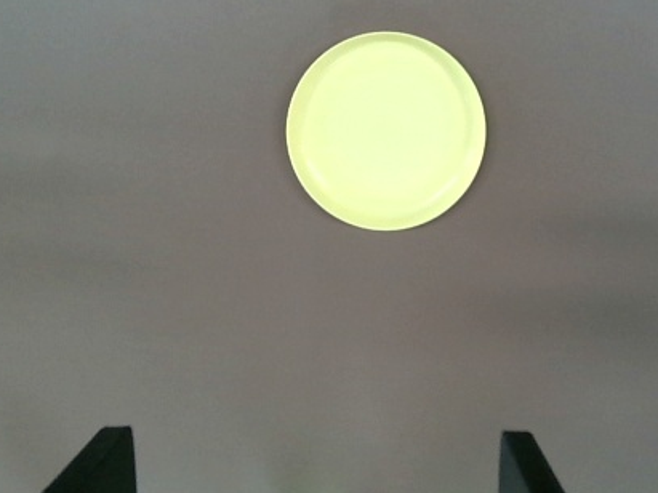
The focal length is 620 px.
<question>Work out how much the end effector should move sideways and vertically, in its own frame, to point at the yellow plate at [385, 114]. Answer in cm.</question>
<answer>Right: 3.3 cm, then up: 11.0 cm</answer>
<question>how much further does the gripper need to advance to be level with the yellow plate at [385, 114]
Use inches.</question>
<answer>~17.1 in</answer>
